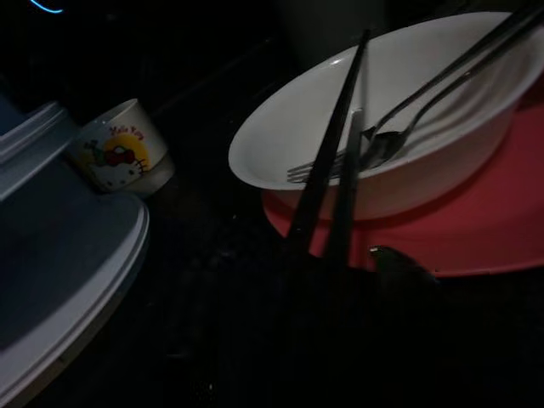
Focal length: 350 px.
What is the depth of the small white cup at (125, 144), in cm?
32.9
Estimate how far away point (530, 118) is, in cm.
18.4
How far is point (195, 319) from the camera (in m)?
0.078
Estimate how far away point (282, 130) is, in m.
0.238
